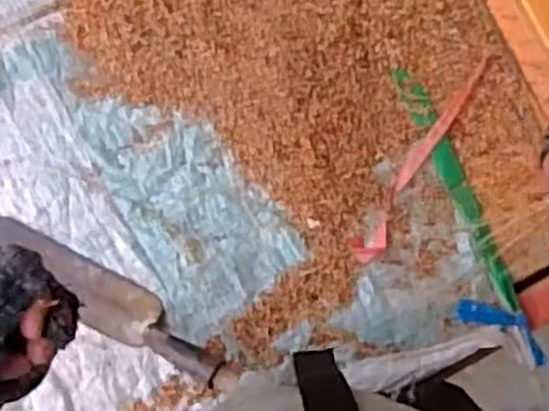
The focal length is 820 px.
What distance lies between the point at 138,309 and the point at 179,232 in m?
0.085

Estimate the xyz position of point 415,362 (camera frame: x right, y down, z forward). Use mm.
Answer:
(134, 151, 773)

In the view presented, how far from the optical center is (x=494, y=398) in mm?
1332

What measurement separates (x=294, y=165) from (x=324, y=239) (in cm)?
7.8

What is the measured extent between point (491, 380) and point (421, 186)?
65.9cm

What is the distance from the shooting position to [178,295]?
80.2 centimetres

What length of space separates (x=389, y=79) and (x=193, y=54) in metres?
0.195

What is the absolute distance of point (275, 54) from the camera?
30.84 inches

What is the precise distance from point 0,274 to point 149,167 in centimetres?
42.9

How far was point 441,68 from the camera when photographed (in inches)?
31.79

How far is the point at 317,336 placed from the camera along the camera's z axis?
2.589 feet

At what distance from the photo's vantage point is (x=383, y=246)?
793 millimetres

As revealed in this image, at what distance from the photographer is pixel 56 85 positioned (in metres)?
0.829

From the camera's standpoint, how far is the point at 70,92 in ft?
2.716

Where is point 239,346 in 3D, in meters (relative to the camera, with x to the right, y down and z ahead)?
(-0.033, 0.136, 0.789)

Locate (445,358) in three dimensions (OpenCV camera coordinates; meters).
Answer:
(0.164, 0.147, 0.772)

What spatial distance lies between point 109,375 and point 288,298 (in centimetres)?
18.8

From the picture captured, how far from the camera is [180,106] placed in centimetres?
82.1
